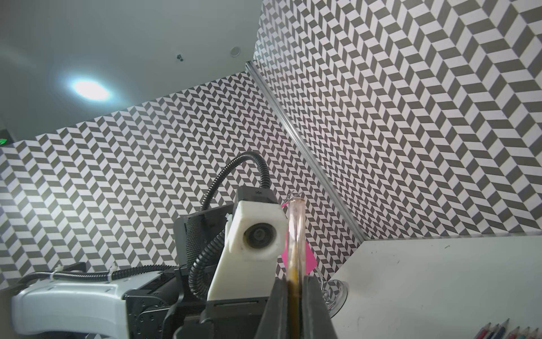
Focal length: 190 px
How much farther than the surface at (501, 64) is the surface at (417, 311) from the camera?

54 millimeters.

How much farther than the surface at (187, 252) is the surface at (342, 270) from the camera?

475 millimeters.

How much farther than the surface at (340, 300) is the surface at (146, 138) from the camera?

137 millimeters.

